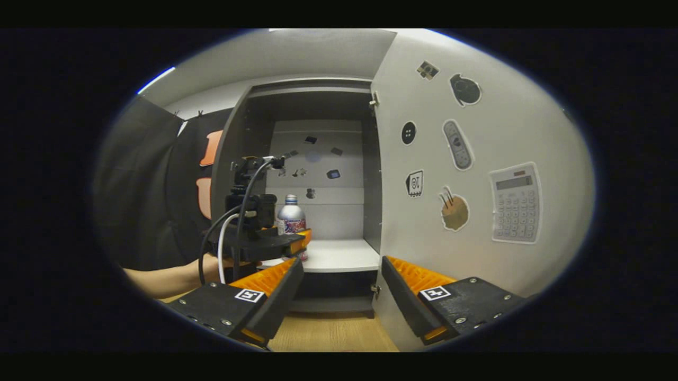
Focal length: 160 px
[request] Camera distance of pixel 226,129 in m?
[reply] around 0.262m
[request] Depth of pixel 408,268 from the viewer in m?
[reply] around 0.115m
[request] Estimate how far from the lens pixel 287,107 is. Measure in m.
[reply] around 0.448m
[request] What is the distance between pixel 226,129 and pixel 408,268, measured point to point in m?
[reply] around 0.447m
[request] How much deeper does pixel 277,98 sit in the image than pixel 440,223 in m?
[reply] around 0.193m
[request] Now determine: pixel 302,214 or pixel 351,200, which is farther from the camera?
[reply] pixel 351,200
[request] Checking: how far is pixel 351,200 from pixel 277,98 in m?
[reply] around 0.525m
